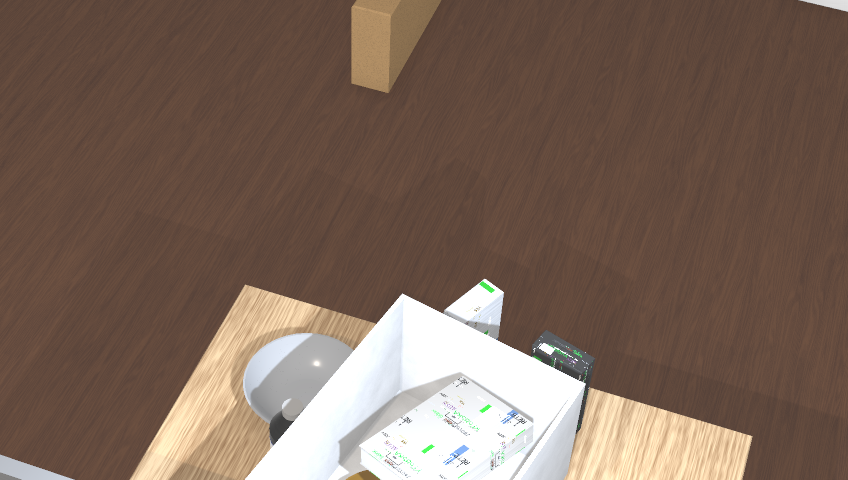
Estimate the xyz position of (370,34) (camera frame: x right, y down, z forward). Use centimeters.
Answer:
(-14.0, -53.9, 374.7)

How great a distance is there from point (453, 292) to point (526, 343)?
224 millimetres

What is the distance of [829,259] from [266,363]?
1802 mm

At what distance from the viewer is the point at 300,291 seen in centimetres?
337.4

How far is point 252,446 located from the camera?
215.0cm

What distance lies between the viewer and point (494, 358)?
6.709ft

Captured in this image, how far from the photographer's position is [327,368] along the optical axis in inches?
88.23

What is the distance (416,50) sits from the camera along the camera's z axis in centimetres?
400.6

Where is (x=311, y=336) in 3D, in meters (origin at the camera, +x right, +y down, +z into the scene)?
(-0.176, 0.151, 2.239)

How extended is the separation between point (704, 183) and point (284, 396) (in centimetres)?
179.0

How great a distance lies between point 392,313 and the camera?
6.748 feet

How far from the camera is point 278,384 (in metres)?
2.225

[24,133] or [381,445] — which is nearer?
[381,445]

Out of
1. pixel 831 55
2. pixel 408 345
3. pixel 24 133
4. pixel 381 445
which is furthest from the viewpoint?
pixel 831 55

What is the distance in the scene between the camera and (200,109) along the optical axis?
12.464ft

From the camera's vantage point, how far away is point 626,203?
362.3 centimetres

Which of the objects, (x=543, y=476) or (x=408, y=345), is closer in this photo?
(x=543, y=476)

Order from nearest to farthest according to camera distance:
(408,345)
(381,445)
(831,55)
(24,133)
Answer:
(381,445) → (408,345) → (24,133) → (831,55)

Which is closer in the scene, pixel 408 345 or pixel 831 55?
pixel 408 345

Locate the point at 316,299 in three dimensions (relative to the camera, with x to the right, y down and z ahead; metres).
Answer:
(-0.253, 0.140, 3.359)

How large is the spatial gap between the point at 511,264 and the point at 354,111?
670 mm

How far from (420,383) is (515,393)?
0.594 ft

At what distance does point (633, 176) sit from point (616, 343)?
22.32 inches
